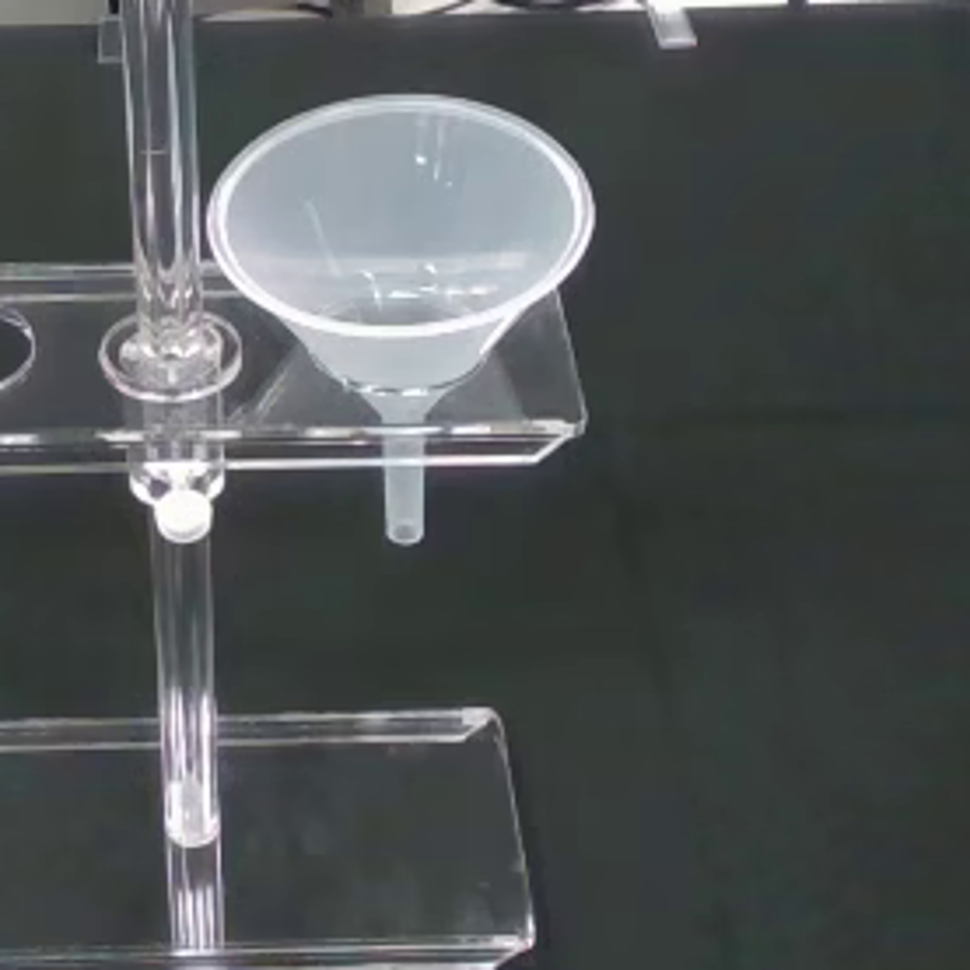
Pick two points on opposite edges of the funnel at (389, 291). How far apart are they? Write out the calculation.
Real span ~ 7.8 cm
Endpoints: (216, 191), (495, 352)
Span in pixels = sqrt((495 - 216)**2 + (352 - 191)**2) = 322 px
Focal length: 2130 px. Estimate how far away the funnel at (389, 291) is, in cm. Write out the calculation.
Depth = focal length * real span / span in pixels = 2130 * 7.8 / 322 = 51.6 cm
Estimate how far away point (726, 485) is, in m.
0.782
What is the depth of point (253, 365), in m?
0.518
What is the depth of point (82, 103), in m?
0.989
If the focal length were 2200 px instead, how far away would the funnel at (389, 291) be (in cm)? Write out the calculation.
Depth = focal length * real span / span in pixels = 2200 * 7.8 / 322 = 53.3 cm
